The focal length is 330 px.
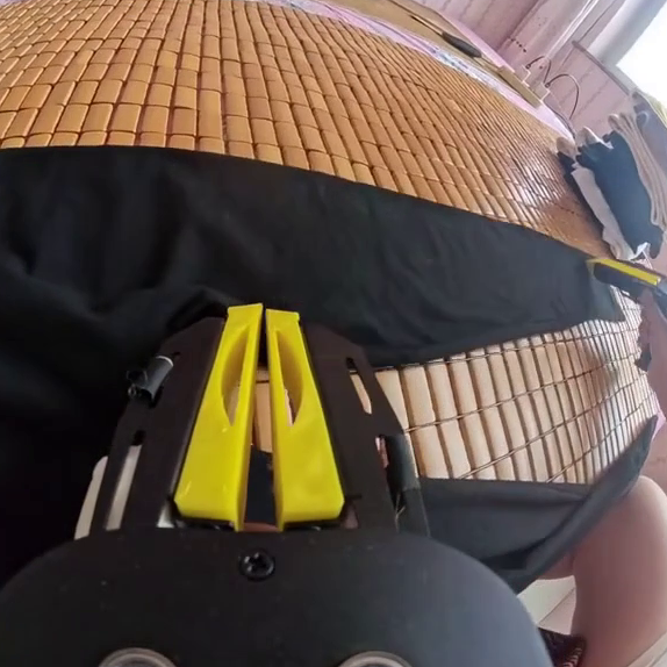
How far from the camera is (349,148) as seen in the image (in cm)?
34.3

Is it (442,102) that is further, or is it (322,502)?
(442,102)

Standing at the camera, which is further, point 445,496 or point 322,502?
point 445,496

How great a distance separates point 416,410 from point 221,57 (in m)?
0.481

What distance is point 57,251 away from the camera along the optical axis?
15.6cm

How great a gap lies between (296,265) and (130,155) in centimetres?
16.6

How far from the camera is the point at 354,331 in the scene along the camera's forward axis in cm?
24.1

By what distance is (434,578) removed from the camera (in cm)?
5.0

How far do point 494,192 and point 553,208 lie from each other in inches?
8.78

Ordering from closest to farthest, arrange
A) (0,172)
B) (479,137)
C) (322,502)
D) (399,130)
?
(322,502)
(0,172)
(399,130)
(479,137)

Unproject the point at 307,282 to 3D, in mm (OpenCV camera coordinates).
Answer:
(-19, -37, 238)

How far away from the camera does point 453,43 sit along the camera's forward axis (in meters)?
0.910

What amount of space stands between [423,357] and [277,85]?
0.367 metres

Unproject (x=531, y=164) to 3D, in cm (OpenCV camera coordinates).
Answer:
(45.9, -35.7, 60.9)

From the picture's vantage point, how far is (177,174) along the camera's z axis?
21.4cm

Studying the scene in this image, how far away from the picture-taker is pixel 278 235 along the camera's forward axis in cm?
23.8

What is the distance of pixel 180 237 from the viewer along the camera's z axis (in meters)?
0.199

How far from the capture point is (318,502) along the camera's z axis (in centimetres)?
6.6

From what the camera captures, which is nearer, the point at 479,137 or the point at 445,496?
the point at 445,496

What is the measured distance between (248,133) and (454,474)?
36.0 centimetres

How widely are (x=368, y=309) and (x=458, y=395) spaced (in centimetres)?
10.6

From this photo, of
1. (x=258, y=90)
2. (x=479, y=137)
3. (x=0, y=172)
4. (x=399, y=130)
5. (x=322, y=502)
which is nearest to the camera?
(x=322, y=502)

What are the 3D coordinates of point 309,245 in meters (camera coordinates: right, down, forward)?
(-0.017, -0.068, 0.248)
